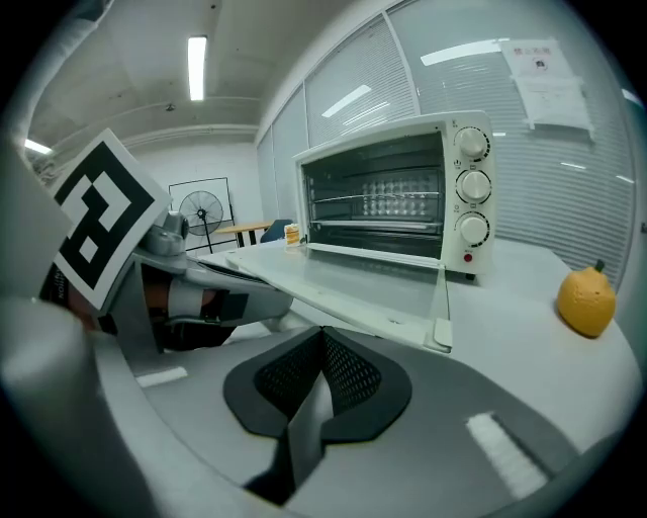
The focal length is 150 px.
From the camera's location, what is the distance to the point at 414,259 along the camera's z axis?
24.9 cm

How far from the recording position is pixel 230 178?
2.758 meters

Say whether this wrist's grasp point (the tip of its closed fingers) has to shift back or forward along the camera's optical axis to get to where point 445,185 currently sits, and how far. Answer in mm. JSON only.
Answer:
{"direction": "forward", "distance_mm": 80}

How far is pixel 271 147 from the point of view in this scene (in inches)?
84.25

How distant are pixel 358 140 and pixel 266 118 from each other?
3079mm

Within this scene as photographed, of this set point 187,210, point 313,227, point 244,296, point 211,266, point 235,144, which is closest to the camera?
point 244,296

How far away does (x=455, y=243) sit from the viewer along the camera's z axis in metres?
0.194

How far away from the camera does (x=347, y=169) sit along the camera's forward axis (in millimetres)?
455

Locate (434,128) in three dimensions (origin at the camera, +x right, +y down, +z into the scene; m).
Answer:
(0.169, -0.193, 0.165)

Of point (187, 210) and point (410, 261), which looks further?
point (187, 210)

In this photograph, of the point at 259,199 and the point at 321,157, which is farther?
the point at 259,199

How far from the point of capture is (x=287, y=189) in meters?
1.949

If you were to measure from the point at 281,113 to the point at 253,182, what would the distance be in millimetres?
1711

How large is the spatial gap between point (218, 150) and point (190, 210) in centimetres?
150.8

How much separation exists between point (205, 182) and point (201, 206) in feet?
1.897

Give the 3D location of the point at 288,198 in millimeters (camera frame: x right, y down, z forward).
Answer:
(-494, -748, 1985)

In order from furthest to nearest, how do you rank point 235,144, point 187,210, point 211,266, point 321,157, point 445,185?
1. point 235,144
2. point 187,210
3. point 321,157
4. point 445,185
5. point 211,266

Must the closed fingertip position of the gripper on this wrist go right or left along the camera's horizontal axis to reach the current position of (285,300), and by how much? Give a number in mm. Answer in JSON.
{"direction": "left", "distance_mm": 31}

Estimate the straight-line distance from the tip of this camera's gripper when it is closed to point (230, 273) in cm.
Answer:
9.7

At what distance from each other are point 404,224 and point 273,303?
25.7cm

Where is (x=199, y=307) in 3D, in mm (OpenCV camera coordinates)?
(-79, 34, 78)

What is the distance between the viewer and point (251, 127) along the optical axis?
2.439 metres

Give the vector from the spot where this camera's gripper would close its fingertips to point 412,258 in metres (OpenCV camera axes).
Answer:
(0.166, -0.044, 0.145)

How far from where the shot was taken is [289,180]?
1.859 m

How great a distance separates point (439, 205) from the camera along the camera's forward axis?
14.65 inches

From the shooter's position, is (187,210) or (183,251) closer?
(183,251)

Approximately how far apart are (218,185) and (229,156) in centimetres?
76.3
